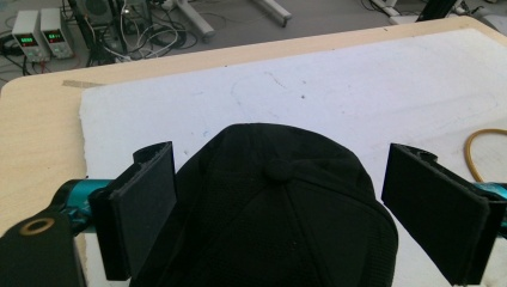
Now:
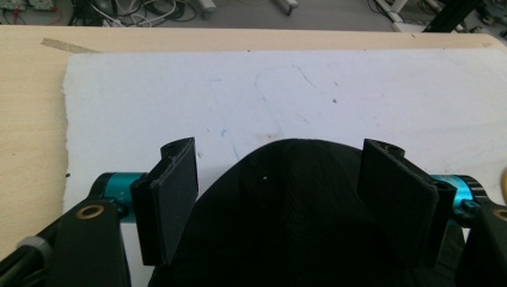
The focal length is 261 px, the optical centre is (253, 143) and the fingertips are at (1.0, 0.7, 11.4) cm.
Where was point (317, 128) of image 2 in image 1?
[286, 121]
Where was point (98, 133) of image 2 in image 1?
[107, 144]
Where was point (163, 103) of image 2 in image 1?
[156, 116]
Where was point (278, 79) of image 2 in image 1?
[251, 85]
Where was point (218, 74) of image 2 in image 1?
[200, 88]
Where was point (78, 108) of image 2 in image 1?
[91, 128]
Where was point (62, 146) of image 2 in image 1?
[82, 157]
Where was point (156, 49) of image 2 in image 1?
[150, 76]
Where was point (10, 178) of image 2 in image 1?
[47, 185]
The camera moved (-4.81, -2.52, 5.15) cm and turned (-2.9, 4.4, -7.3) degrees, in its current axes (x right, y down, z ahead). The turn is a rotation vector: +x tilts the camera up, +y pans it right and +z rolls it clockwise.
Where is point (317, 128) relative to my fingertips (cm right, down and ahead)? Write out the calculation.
Same point in image 1: (286, 121)
Lens distortion: small
Without the rotation = (286, 121) rotated by (2.9, -4.4, 7.3) degrees = (269, 111)
Disparity in x = 269 - 317 = -48 px
Pixels from centre = 269 - 253 = 16 px
Depth = (focal length * move right - pixels from centre * move ahead) / disparity = (261 * (-4.81) - 16 * 5.15) / (-48) = (-1255.41 - 82.4) / (-48) = -1337.81 / (-48) = 27.9 cm
Right of the camera = (x - centre x) * depth / focal length = (317 - 253) * 27.9 / 261 = 6.8 cm
Down from the camera = (y - centre y) * depth / focal length = (128 - 143) * 27.9 / 261 = -1.6 cm
Offset = (right, down, depth) - fingertips = (6.8, -1.6, 27.9) - (1.0, 0.7, 11.4) = (5.8, -2.3, 16.5) cm
Is that point where the fingertips would close? no
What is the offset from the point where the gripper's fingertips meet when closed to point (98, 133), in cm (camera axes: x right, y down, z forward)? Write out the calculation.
Same point in image 1: (107, 144)
Lens distortion: small
Without the rotation = (107, 144) rotated by (2.9, -4.4, 7.3) degrees = (81, 110)
Disparity in y = 110 - 133 = -23 px
Pixels from centre = 110 - 143 = -33 px
Depth = (focal length * move down - pixels from centre * move ahead) / disparity = (261 * (-2.52) - (-33) * 5.15) / (-23) = (-657.72 - (-169.95)) / (-23) = -487.77 / (-23) = 21.2 cm
Right of the camera = (x - centre x) * depth / focal length = (98 - 253) * 21.2 / 261 = -12.6 cm
Down from the camera = (y - centre y) * depth / focal length = (133 - 143) * 21.2 / 261 = -0.8 cm
Offset = (right, down, depth) - fingertips = (-12.6, -0.8, 21.2) - (1.0, 0.7, 11.4) = (-13.6, -1.5, 9.8) cm
Is that point where the fingertips would close? no
